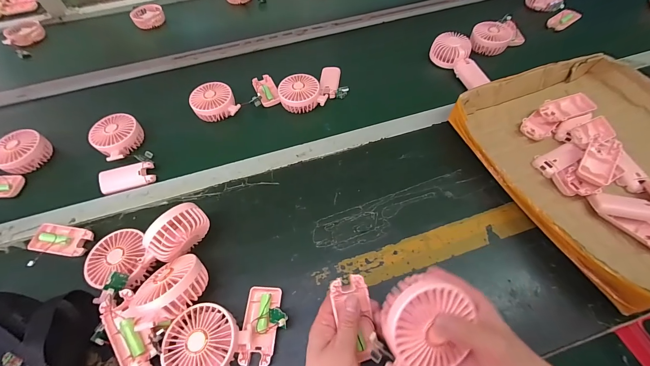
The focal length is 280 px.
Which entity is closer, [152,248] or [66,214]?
[152,248]

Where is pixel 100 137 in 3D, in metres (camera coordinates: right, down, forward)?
(-0.425, -0.085, 0.532)

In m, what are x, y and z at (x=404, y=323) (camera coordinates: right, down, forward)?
(0.075, 0.132, 0.263)

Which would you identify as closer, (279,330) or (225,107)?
(279,330)

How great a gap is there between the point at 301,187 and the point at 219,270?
0.190 m

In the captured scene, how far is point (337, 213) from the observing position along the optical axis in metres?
0.476

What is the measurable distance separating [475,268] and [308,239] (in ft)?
0.834

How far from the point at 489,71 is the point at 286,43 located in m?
0.508

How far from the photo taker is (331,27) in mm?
749

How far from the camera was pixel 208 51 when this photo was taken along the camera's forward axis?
0.701 m

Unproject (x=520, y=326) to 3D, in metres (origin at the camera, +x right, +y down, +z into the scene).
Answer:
(0.259, 0.190, 0.371)

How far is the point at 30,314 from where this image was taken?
1.080ft

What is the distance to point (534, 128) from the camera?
0.527m

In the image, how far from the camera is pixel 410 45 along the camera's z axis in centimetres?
70.1

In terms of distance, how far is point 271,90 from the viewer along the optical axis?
2.053 feet

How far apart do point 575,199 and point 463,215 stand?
6.73 inches

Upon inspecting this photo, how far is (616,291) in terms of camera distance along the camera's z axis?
354 millimetres

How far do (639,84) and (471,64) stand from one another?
277 mm

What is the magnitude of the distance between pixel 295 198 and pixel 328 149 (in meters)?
0.119

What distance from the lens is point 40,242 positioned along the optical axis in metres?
0.454

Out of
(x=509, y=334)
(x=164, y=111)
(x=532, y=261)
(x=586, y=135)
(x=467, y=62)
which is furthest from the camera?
(x=164, y=111)

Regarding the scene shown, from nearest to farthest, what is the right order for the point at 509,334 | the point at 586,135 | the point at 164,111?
1. the point at 509,334
2. the point at 586,135
3. the point at 164,111

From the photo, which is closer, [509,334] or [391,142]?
[509,334]
